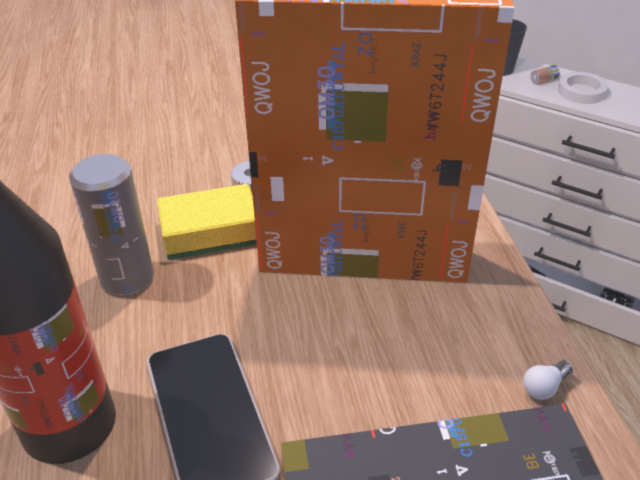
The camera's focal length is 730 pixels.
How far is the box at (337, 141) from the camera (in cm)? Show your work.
Physical size ~ 20.5 cm
Opposite edges: (247, 141), (491, 141)
Apparent size = 491 - 247 = 244 px
Depth = focal length * physical size / apparent size = 730 * 20.5 / 244 = 61.3 cm
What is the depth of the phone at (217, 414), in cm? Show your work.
Physical size ~ 7.5 cm
Opposite edges: (164, 430), (255, 404)
Apparent size = sqrt((255 - 164)**2 + (430 - 404)**2) = 95 px
Depth = focal length * physical size / apparent size = 730 * 7.5 / 95 = 57.6 cm
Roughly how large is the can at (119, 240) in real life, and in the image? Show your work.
Physical size ~ 13.7 cm
Opposite edges: (95, 155), (134, 292)
Apparent size = sqrt((134 - 95)**2 + (292 - 155)**2) = 142 px
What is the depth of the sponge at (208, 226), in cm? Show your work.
Physical size ~ 6.7 cm
Opposite edges: (203, 191), (213, 251)
Apparent size = sqrt((213 - 203)**2 + (251 - 191)**2) = 61 px
Depth = focal length * physical size / apparent size = 730 * 6.7 / 61 = 80.2 cm
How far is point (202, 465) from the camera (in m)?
0.554
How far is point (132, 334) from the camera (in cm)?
66.5
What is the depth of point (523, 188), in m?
1.825
